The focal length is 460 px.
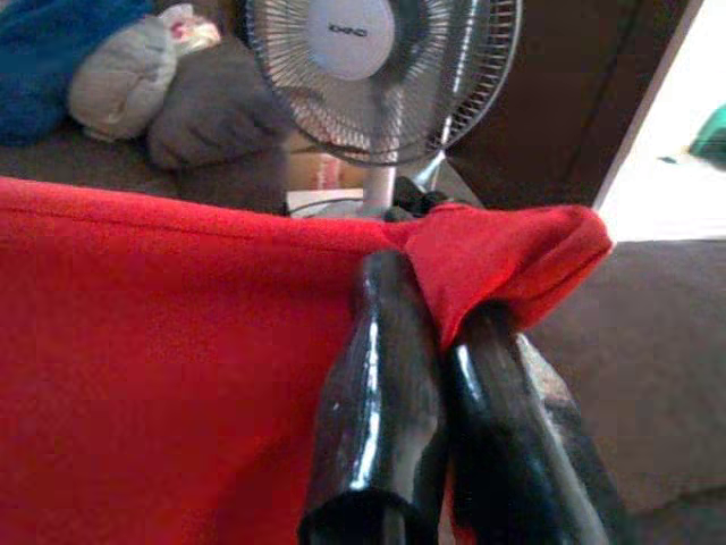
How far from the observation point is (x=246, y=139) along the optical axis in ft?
2.568

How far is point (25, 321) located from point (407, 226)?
8.4 cm

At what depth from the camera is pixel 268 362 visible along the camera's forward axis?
0.329 ft

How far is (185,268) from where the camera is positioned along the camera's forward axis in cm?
9.8

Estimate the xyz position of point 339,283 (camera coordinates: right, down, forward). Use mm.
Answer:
(-4, 3, 99)

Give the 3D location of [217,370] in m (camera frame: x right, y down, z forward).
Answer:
(-0.031, 0.022, 0.100)

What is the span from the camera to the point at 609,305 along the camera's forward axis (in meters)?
0.432

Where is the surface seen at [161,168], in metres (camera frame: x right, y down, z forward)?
(-0.338, -0.169, 0.784)

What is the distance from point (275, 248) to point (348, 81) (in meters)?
0.486

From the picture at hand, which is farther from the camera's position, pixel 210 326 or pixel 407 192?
pixel 407 192

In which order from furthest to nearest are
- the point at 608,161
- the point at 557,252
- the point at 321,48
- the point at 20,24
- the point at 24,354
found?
the point at 608,161, the point at 20,24, the point at 321,48, the point at 24,354, the point at 557,252

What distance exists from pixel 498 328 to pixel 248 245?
0.056 metres

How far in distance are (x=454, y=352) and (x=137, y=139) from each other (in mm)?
911

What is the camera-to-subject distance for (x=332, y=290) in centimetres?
9.9

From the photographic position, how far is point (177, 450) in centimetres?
10.0

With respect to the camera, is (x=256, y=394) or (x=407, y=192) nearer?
(x=256, y=394)

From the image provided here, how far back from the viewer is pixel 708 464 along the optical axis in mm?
399

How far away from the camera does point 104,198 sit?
3.92 inches

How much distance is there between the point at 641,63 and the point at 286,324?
114.0 cm

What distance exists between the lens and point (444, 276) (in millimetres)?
72

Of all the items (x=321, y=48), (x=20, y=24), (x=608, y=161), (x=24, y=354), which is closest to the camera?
(x=24, y=354)

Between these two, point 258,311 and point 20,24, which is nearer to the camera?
point 258,311
